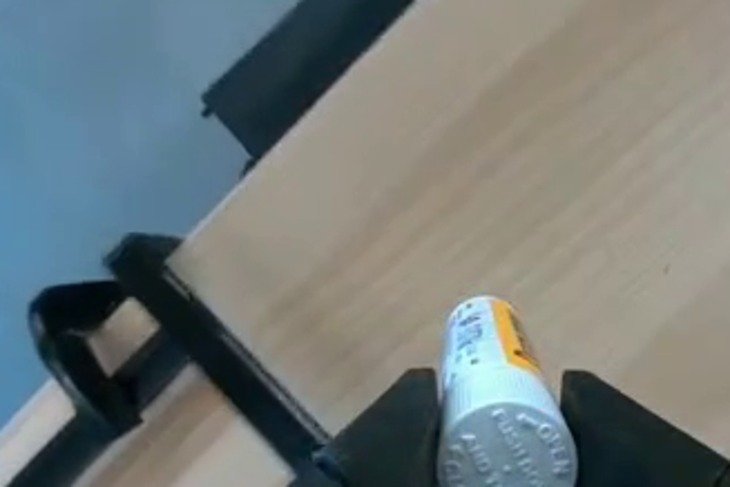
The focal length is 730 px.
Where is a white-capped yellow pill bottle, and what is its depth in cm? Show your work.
Location: (507, 461)
Edges: (445, 415), (561, 415)
Size in the image = 561 - 445 = 116 px
Physical size ≈ 1.4 cm
Depth = focal length × physical size / size in the image = 730 × 1.4 / 116 = 8.8 cm
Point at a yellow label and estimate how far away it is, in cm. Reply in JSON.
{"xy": [521, 356], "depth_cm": 11.0}
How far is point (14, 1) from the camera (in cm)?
124.0
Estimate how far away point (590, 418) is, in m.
0.088
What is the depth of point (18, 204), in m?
1.246
